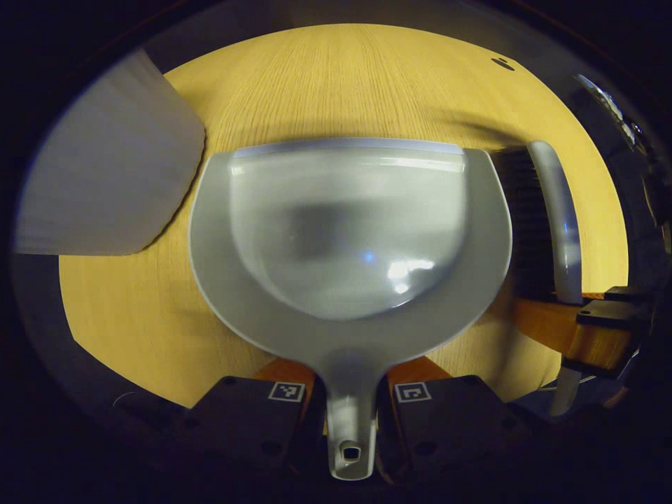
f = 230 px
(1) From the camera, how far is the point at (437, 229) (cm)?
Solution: 12.5 centimetres
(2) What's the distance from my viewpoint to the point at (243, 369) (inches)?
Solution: 5.3 inches
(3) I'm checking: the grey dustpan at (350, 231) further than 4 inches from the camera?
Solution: yep
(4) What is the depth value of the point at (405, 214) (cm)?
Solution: 12.6 centimetres
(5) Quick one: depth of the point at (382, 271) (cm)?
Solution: 12.8 centimetres
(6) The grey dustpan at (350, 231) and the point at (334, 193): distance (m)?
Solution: 0.027 metres
